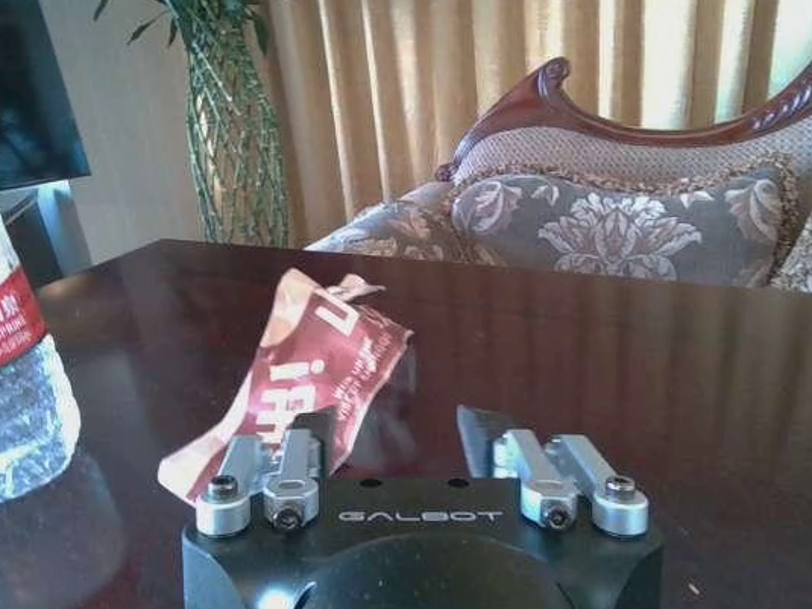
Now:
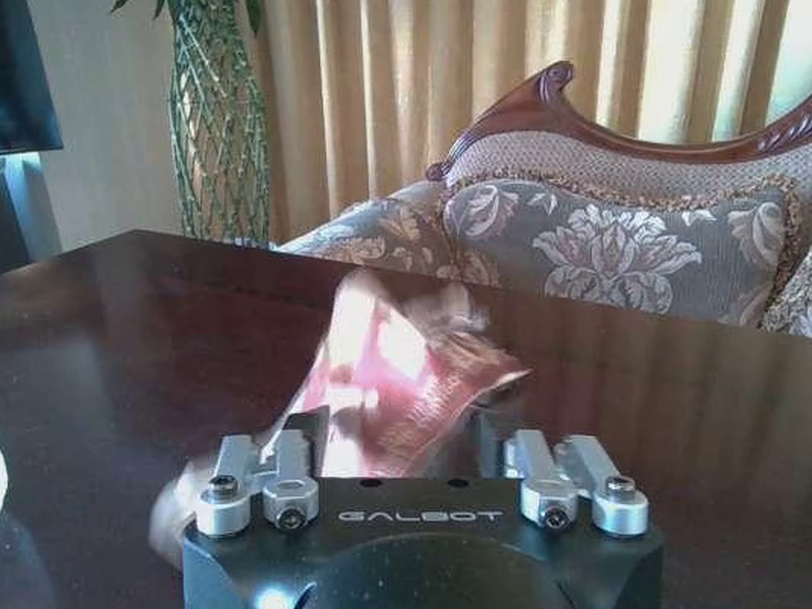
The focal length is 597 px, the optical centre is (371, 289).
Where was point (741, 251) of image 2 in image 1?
[739, 228]
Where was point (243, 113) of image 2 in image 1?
[257, 129]
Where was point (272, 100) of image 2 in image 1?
[284, 116]
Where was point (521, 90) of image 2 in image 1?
[520, 88]
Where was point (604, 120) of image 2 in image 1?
[606, 111]
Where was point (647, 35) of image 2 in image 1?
[643, 26]
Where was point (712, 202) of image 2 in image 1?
[710, 183]
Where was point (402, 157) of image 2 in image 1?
[413, 160]
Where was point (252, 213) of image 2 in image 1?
[271, 224]
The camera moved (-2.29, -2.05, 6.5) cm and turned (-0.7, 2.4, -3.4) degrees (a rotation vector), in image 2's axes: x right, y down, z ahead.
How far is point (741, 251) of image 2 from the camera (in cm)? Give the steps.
Same point in image 1: (739, 228)
Lens distortion: small
With the camera's turn undone = (739, 228) rotated by (0.7, -2.4, 3.4) degrees = (709, 243)
Shift in x = 709 − 741 = -32 px
Pixels from centre = 709 − 371 = 338 px
Depth = (focal length × move right − pixels from centre × move ahead) ÷ shift = (597 × (-2.29) − 338 × 6.5) ÷ (-32) = (-1367.13 − 2197) ÷ (-32) = -3564.13 ÷ (-32) = 111.4 cm
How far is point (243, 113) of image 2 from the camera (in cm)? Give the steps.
Same point in image 1: (257, 129)
Lens distortion: small
With the camera's turn undone = (257, 129) rotated by (0.7, -2.4, 3.4) degrees = (240, 112)
Shift in x = 240 − 243 = -3 px, too small to triangulate
Depth by eye ≈ 184.2 cm
